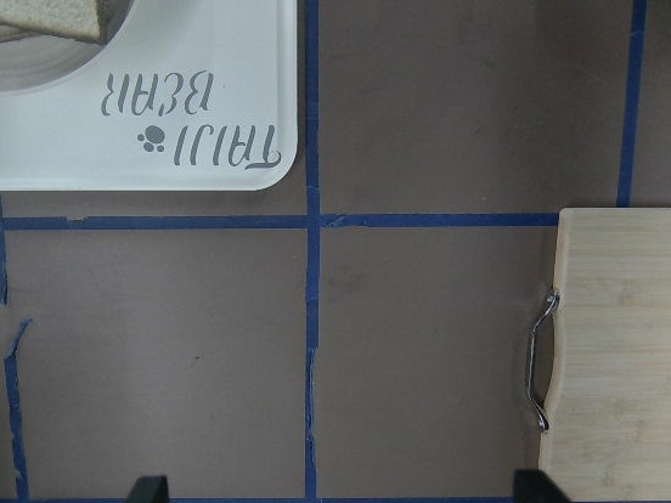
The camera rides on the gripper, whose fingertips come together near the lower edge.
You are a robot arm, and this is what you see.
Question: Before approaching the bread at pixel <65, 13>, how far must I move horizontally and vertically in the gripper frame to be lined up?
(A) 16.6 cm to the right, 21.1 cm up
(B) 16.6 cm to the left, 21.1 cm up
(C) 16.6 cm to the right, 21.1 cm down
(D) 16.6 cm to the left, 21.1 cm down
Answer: (B) 16.6 cm to the left, 21.1 cm up

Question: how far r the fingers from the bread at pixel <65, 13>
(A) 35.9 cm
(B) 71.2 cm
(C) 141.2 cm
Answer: (A) 35.9 cm

